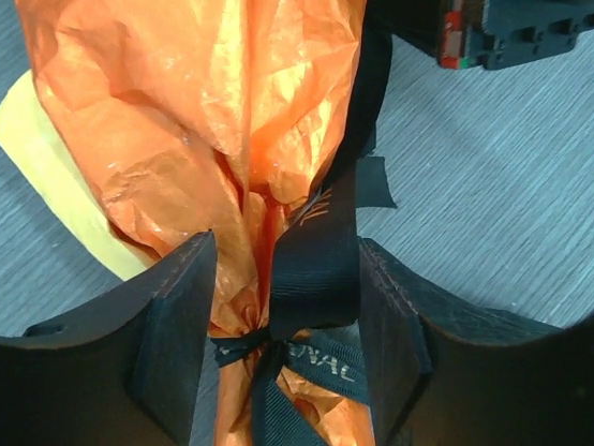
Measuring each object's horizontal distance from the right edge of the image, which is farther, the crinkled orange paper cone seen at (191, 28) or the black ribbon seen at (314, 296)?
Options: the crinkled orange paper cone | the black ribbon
the crinkled orange paper cone
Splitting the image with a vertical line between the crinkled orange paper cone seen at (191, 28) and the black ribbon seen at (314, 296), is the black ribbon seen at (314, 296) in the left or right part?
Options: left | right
right
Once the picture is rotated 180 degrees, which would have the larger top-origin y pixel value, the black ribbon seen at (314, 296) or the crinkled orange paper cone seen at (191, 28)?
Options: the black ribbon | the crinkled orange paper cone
the crinkled orange paper cone
